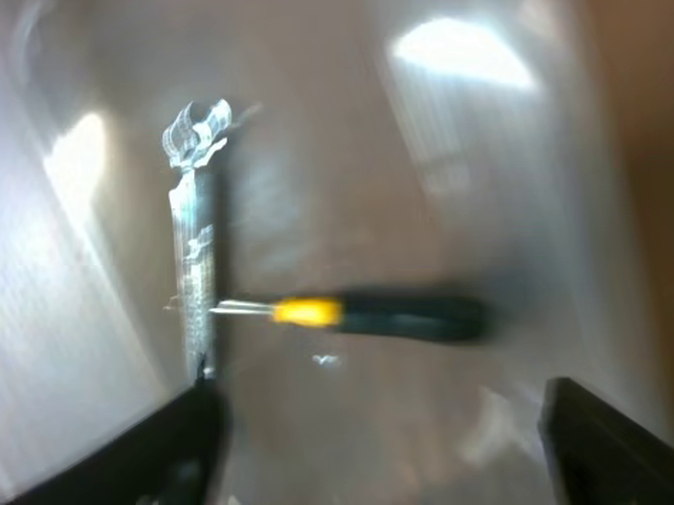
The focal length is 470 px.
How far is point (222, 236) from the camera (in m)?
0.23
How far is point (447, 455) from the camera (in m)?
0.26
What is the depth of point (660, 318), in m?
0.27
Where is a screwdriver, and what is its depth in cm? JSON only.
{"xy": [426, 318], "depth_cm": 23.6}
